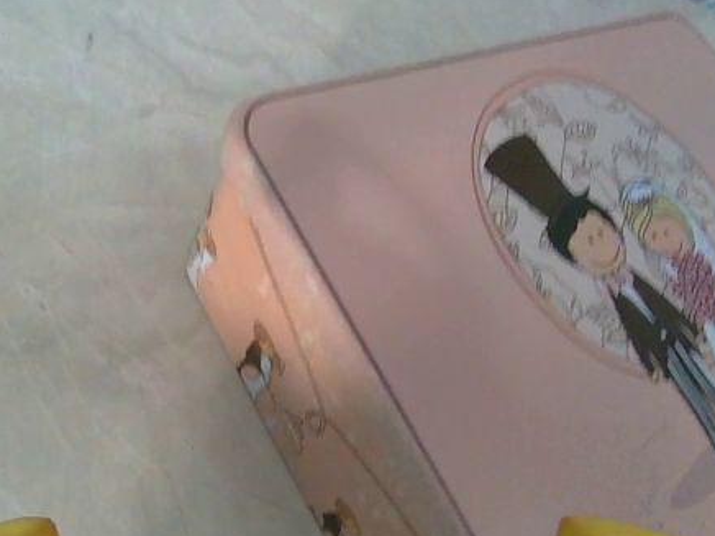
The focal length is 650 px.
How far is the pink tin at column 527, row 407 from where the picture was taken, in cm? That's 17.7 centimeters.
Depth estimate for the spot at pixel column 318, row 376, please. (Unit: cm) It's about 18.5 centimeters away.
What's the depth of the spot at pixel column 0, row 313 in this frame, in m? Depth: 0.208 meters.
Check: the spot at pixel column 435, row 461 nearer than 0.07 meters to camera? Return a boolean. false
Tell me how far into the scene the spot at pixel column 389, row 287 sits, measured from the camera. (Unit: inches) Looks like 7.0 inches.
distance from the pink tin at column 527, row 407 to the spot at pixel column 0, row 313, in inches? Somewhere around 6.7 inches.
